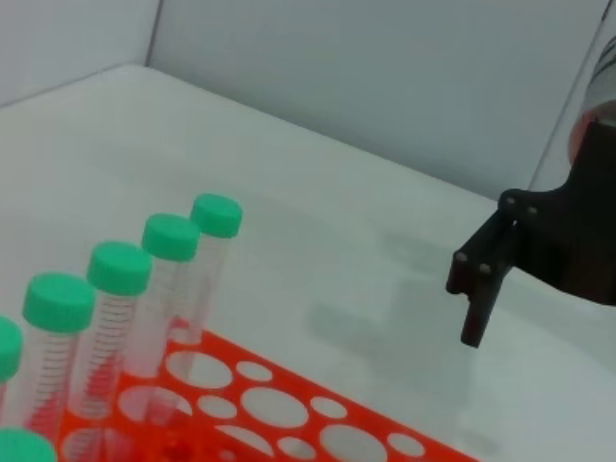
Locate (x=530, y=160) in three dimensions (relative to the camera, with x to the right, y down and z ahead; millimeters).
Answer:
(197, -62, 862)

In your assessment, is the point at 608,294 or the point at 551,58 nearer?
the point at 608,294

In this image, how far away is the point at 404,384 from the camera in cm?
54.8

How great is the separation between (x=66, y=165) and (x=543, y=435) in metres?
0.353

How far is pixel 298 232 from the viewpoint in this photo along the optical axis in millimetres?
687

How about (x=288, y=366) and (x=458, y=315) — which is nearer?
(x=288, y=366)

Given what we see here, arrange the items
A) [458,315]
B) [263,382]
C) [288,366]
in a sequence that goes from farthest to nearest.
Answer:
[458,315], [288,366], [263,382]

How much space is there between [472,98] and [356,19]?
12.2cm

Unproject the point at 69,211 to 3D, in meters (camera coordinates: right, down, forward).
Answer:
(-0.146, -0.012, 0.602)

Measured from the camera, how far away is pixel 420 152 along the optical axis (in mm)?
883

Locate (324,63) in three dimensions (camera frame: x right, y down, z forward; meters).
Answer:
(0.014, -0.149, 0.873)

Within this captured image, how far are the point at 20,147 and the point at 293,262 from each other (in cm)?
19.8

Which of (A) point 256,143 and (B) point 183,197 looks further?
(A) point 256,143

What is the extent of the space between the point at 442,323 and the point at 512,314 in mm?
75

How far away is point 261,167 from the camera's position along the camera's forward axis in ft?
2.550

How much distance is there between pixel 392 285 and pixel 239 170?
6.62 inches

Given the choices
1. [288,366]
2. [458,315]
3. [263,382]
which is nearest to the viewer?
[263,382]

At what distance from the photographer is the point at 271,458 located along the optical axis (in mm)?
365

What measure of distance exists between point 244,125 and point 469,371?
0.352 meters

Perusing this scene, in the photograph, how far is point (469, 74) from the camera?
0.844 metres

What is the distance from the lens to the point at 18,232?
56.0 centimetres

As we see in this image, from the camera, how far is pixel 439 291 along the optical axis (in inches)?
26.70

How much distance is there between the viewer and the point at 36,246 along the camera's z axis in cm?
55.2
